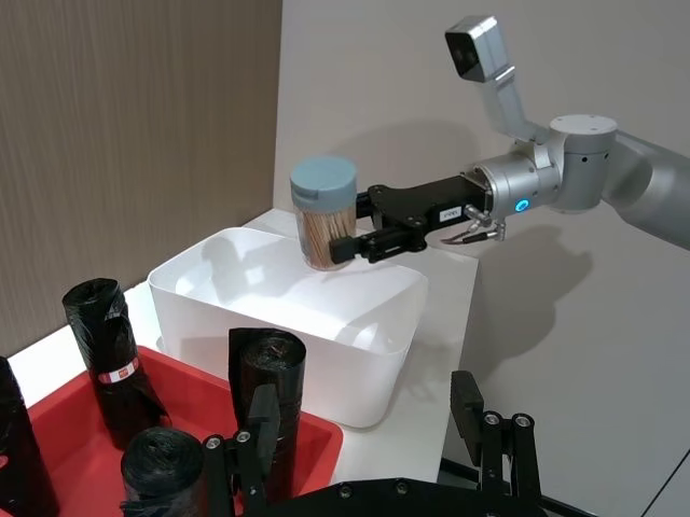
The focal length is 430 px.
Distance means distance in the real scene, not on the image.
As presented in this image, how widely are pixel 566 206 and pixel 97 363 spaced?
1.475 feet

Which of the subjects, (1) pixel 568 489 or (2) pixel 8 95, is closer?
(2) pixel 8 95

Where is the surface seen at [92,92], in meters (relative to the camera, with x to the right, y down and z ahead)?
(-0.308, -0.195, 0.507)

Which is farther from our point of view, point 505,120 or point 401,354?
point 401,354

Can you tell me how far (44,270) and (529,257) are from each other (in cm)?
84.5

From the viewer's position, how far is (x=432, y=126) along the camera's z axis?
0.841m

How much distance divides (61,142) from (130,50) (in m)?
0.155

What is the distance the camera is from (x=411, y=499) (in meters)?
0.129

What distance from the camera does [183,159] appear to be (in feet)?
2.265

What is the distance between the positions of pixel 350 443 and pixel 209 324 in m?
0.193

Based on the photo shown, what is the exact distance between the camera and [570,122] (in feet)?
1.320

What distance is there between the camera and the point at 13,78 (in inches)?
16.70

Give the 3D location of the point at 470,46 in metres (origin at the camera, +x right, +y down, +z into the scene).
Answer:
(0.092, -0.154, 0.315)

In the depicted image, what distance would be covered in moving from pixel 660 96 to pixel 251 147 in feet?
2.451

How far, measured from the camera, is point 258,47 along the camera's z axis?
80.6 centimetres

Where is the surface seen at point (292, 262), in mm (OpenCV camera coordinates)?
(-79, 13, 615)

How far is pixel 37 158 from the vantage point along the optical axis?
0.466 m

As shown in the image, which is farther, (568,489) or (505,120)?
(568,489)

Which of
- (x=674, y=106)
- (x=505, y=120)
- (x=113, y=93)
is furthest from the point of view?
(x=674, y=106)

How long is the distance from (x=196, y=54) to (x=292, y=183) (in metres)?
0.476

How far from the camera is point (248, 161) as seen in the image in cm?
87.2

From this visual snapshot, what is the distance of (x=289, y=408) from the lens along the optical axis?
31.0 centimetres

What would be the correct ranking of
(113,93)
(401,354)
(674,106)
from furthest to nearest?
(674,106) > (113,93) > (401,354)
